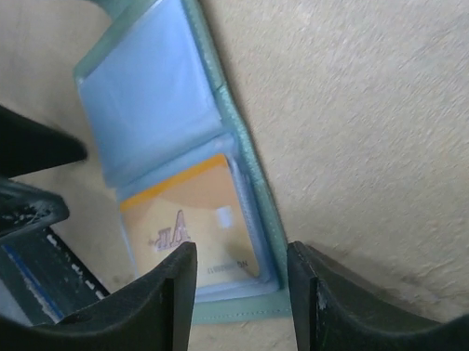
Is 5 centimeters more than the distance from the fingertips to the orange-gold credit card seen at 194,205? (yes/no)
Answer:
Yes.
